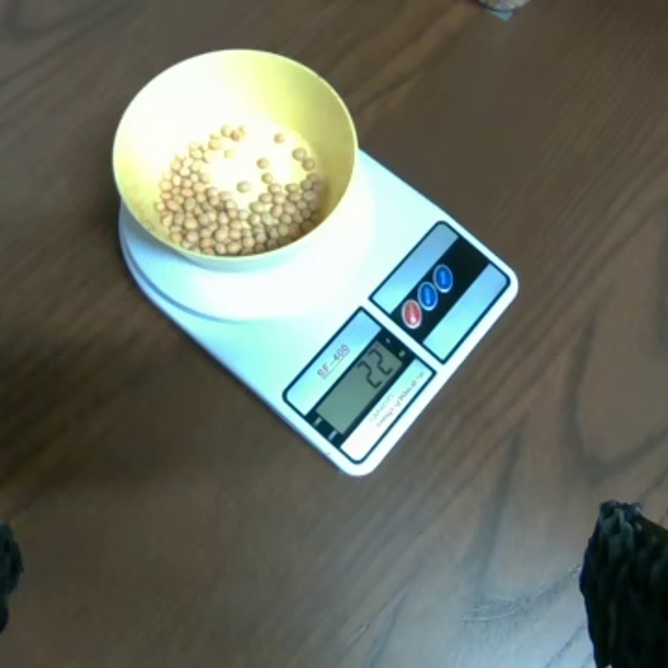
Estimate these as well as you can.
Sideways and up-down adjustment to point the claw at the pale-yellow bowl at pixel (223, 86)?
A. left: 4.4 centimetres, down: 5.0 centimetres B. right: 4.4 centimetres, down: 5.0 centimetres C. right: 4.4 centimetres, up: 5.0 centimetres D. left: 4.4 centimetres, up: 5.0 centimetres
D
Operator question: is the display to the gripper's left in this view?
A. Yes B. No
B
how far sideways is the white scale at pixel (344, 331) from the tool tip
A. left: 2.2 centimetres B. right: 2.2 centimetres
B
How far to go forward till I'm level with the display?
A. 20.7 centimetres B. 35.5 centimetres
A
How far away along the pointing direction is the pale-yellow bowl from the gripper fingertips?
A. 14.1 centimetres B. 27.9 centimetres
B
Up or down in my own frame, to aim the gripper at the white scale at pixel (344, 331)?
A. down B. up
A
